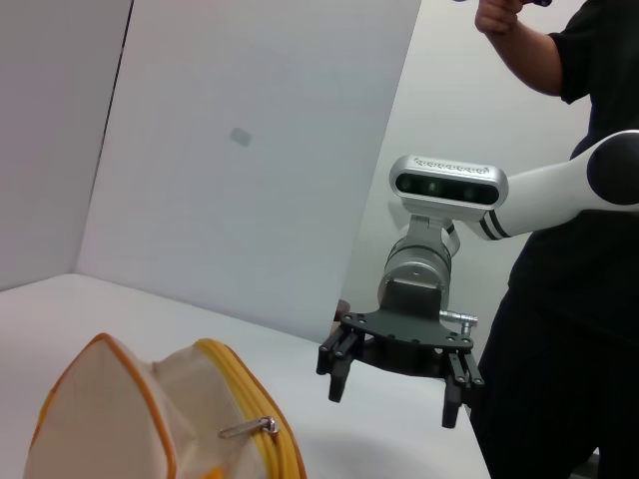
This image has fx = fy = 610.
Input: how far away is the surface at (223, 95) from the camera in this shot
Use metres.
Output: It's 0.890 metres away.
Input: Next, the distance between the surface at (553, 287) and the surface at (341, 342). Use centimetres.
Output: Roughly 55.0 centimetres.
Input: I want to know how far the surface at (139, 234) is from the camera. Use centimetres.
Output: 93.4 centimetres.
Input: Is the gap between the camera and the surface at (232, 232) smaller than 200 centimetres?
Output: Yes
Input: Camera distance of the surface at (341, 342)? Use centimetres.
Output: That's 45.8 centimetres.
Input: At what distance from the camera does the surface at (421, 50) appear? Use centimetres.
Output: Looks like 166.9 centimetres.
